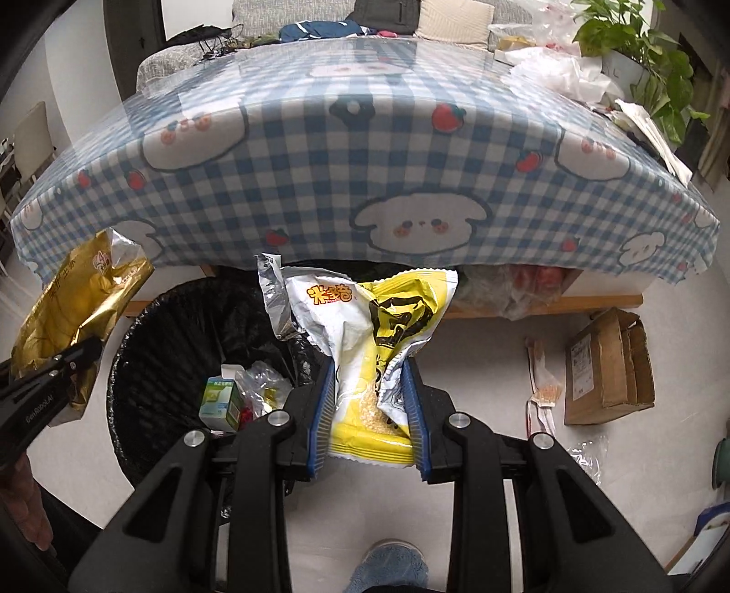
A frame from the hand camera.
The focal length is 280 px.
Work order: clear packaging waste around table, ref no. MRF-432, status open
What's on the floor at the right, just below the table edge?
It's a brown cardboard box with its top open.
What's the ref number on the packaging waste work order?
The ref number is MRF-432.
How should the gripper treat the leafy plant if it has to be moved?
Hold the pot, not the leaves.
Which is more close to camera, the bin seen at <151, 342> or the open cardboard box seen at <609, 365>?
the bin
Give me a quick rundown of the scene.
A gripper is holding a crumpled yellow and white food wrapper in front of a table with a blue checked cloth. A second gripper on the left holds a gold wrapper near a bin with a black liner. There's a sofa behind the table and a few items on the floor.
